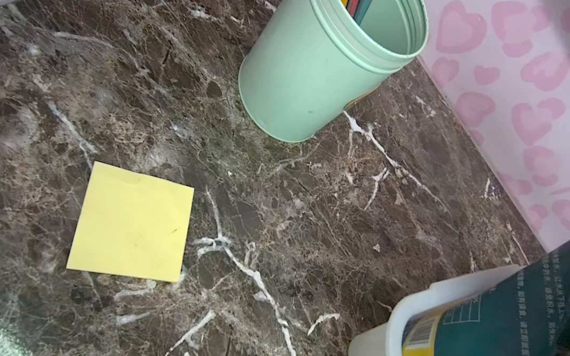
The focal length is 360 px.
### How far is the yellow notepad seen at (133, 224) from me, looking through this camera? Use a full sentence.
The yellow notepad seen at (133, 224) is at a depth of 0.288 m.

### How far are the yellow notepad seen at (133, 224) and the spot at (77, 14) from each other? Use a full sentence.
The 3D distance between the yellow notepad seen at (133, 224) and the spot at (77, 14) comes to 0.178 m.

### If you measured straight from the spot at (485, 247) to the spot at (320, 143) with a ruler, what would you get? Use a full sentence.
The actual distance between the spot at (485, 247) and the spot at (320, 143) is close to 0.309 m.

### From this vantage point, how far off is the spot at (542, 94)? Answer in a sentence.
The distance between the camera and the spot at (542, 94) comes out to 0.498 m.

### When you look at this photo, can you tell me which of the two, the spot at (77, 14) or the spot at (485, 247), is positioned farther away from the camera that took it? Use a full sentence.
In this photo, of the spot at (77, 14) and the spot at (485, 247), the more distant one is the spot at (485, 247).

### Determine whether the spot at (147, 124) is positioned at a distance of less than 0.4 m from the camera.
yes

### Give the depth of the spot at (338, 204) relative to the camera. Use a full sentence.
The distance between the lens and the spot at (338, 204) is 0.397 m.

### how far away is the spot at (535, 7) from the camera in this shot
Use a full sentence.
Relative to the camera, the spot at (535, 7) sits at a depth of 0.453 m.

